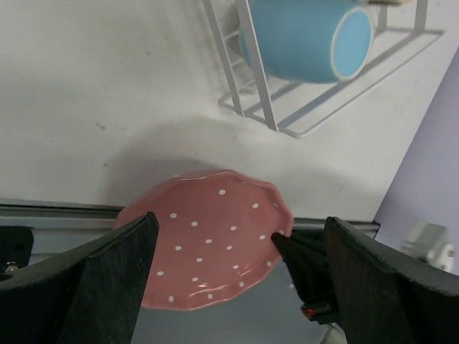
On screen, must the light-blue cup move down or up to reach the pink dotted scalloped plate at pixel (x=219, y=217)?
(a) down
(b) up
-> a
Horizontally in the photo, is the path from the pink dotted scalloped plate at pixel (x=219, y=217) to the light-blue cup to the right or to the left?
(a) right
(b) left
-> a
